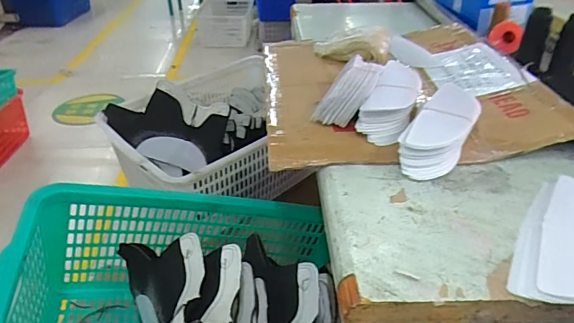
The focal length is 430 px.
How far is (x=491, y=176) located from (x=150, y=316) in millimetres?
583

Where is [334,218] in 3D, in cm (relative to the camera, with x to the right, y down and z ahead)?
(5.8, 6.9, 52.6)

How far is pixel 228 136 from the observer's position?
1079 millimetres

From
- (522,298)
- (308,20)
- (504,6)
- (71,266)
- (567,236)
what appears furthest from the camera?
(308,20)

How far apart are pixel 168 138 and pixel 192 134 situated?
67 mm

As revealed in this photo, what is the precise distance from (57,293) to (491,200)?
0.734 meters

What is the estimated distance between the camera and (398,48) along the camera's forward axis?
2.940ft

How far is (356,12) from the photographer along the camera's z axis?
1225mm

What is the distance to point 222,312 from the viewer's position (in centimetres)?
59.9

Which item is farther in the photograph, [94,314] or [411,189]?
[94,314]

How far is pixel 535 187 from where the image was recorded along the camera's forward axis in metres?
0.568

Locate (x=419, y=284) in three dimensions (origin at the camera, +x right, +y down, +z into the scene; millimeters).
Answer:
(134, 125, 440)

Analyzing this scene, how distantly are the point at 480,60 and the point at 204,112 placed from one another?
2.141ft

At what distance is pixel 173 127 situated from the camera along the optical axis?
1.147 m

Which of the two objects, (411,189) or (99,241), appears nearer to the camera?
(411,189)

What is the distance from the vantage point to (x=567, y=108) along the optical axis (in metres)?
0.672

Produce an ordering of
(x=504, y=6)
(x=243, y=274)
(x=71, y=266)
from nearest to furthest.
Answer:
(x=243, y=274)
(x=71, y=266)
(x=504, y=6)

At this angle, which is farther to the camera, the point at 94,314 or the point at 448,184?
the point at 94,314

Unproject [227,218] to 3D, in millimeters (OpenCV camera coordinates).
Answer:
(-110, 104, 782)

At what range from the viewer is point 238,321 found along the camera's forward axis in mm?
660

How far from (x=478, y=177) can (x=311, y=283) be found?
0.280 meters

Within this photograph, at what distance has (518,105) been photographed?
0.705 meters

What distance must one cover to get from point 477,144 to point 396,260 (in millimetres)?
287
